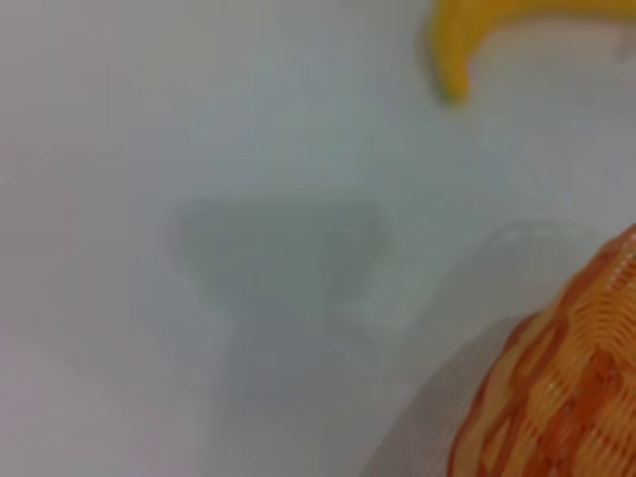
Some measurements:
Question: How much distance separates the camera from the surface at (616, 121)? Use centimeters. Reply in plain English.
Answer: The estimated depth of the surface at (616, 121) from the camera is 36.7 cm.

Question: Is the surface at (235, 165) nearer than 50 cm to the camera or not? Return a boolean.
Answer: true

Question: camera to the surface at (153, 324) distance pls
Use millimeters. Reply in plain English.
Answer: Relative to the camera, the surface at (153, 324) sits at a depth of 320 mm.

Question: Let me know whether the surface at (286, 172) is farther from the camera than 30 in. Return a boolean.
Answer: false

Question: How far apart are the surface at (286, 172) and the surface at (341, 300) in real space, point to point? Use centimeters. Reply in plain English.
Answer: From the surface at (286, 172) to the surface at (341, 300) it is 8.7 cm.

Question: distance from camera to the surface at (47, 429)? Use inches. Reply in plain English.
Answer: The surface at (47, 429) has a depth from the camera of 11.7 in.

